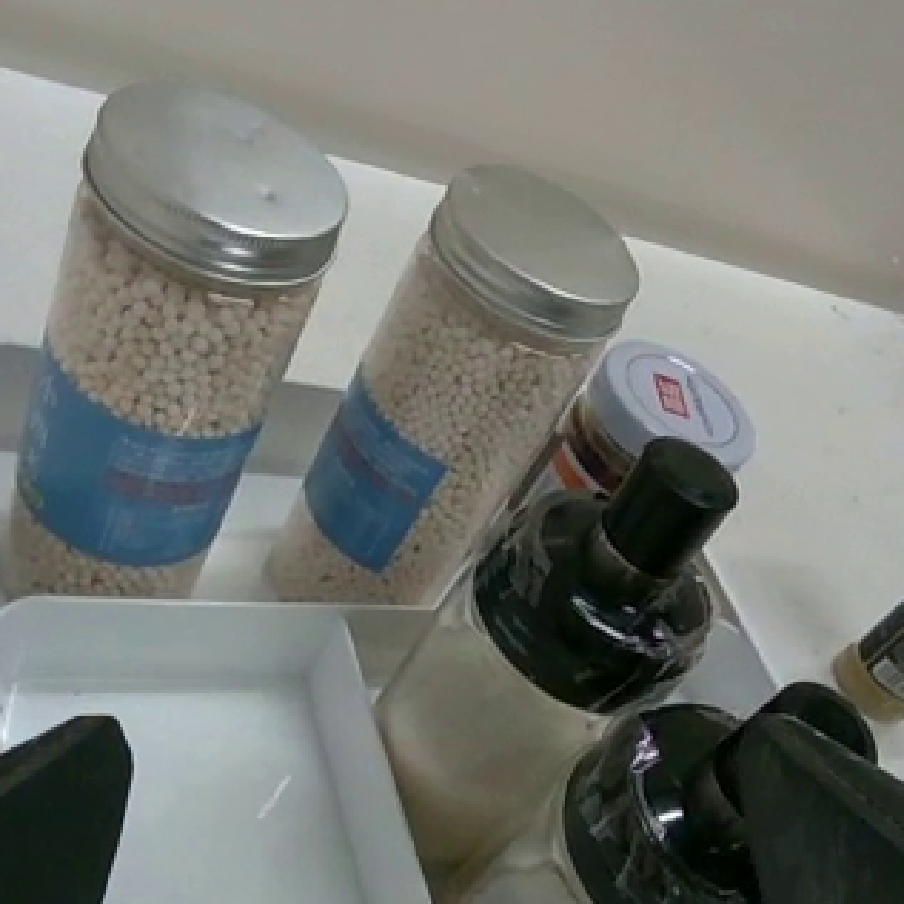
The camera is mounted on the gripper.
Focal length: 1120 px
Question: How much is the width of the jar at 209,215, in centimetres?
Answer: 5.6 centimetres, roughly.

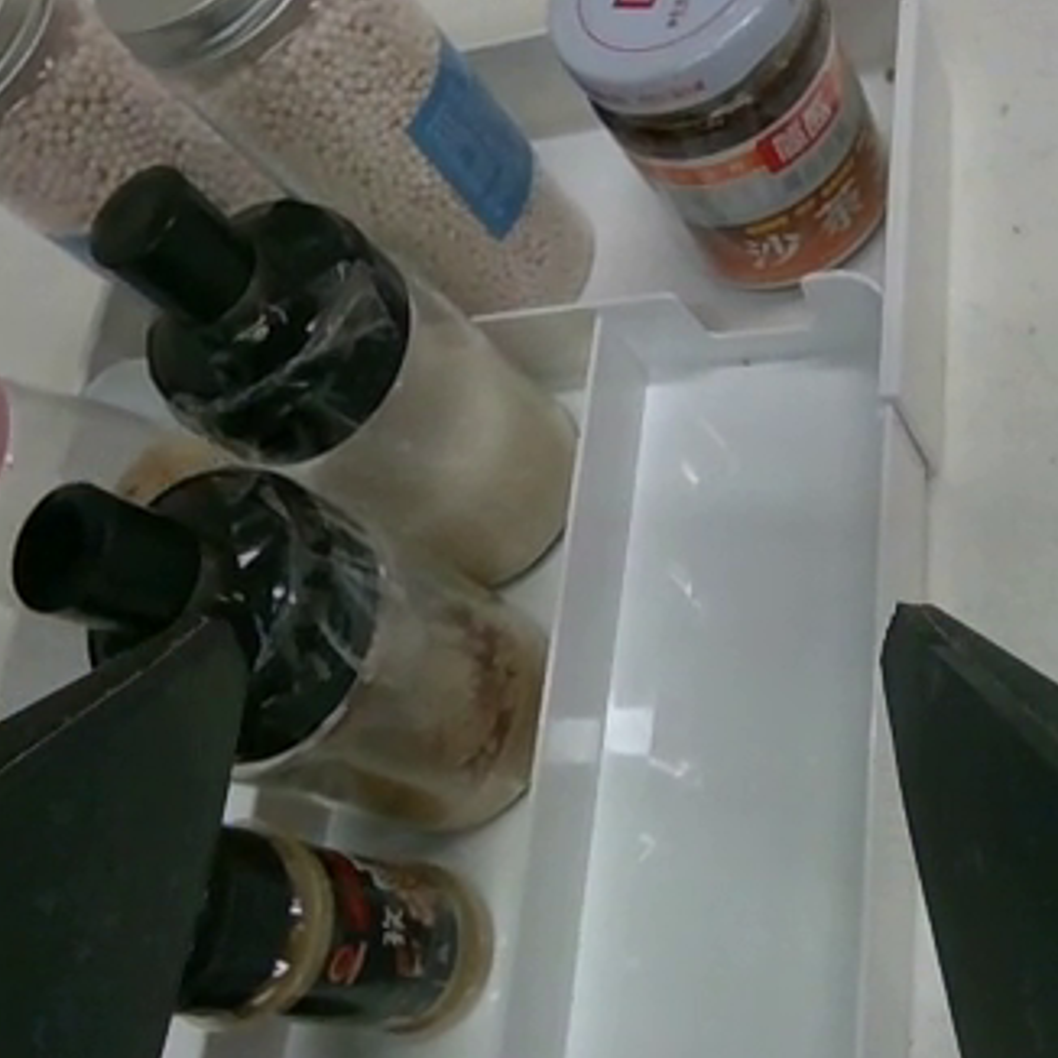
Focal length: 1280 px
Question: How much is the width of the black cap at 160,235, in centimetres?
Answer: 3.1 centimetres, roughly.

